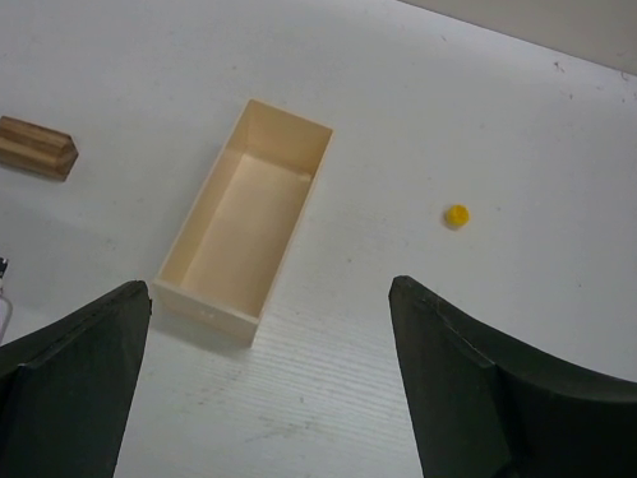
Guess how far the spot at pixel <489, 61> is from the lens. Use a full sentence.
The distance between the camera and the spot at pixel <489, 61> comes out to 0.548 m.
What's the additional depth of the spot at pixel <333, 153> compared with the spot at pixel <515, 386>? Use a full sentence.
From the viewpoint, the spot at pixel <333, 153> is farther than the spot at pixel <515, 386> by approximately 0.394 m.
Give the depth of the spot at pixel <360, 37> relative to the camera. Use a full sentence.
The spot at pixel <360, 37> has a depth from the camera of 0.529 m.
Please determine whether the spot at pixel <352, 52> is closer to the camera than the spot at pixel <112, 399>. Write 1 for yes and 0 for no.
0
How far from the spot at pixel <333, 153> is the spot at pixel <489, 61>? Use a full sentence.
Taking depth into account, the spot at pixel <489, 61> and the spot at pixel <333, 153> are 0.220 m apart.
Determine whether the spot at pixel <545, 425> is located at a distance greater than 0.03 m from the camera. Write 1 for yes and 0 for no.
1
